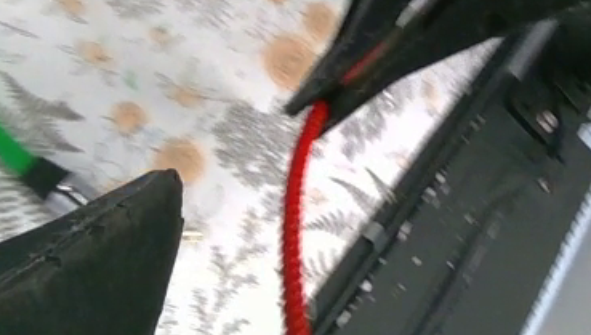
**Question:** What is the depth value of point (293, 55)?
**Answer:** I'd say 18.6 in.

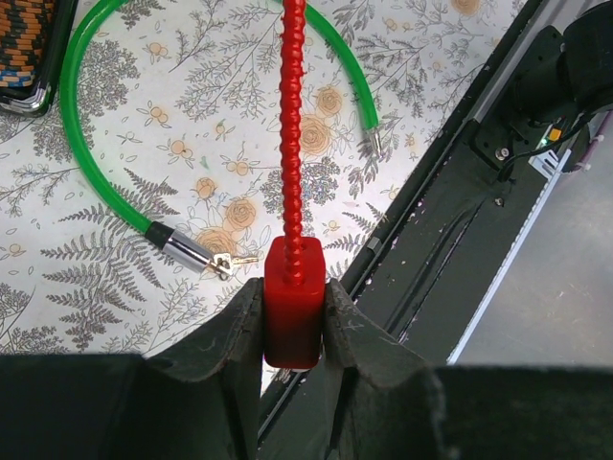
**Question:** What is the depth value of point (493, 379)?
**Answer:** I'd say 1.3 in.

